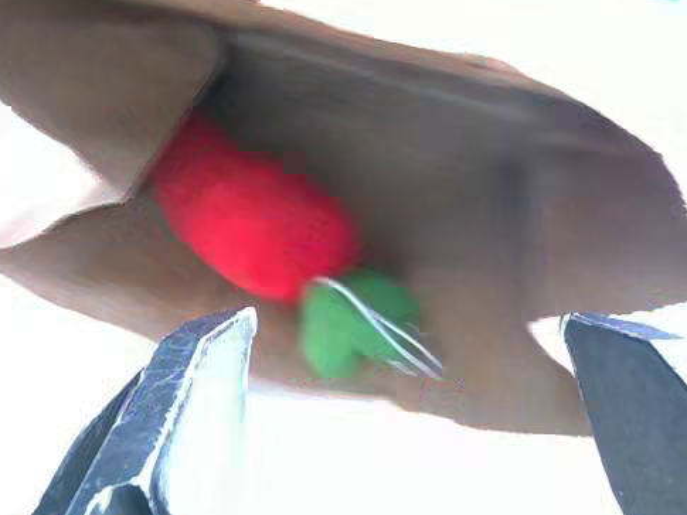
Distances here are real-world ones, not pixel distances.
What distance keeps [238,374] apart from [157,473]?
3.4cm

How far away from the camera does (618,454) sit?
85 mm

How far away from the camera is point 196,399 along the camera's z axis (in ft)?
0.234

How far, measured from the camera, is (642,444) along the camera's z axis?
0.257 feet

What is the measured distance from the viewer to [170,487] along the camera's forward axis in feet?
0.201

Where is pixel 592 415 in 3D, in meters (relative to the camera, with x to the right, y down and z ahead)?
(0.043, 0.027, 0.094)

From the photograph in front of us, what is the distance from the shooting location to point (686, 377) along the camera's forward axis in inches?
2.67

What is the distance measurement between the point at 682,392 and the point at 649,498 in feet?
0.064

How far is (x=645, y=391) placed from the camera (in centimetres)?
7.7

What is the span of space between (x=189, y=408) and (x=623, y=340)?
64 millimetres

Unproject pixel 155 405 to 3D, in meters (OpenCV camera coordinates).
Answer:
(-0.022, 0.018, 0.067)

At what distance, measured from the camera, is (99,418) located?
7.0 cm

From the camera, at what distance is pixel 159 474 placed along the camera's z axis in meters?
0.059

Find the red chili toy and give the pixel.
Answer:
(255, 218)
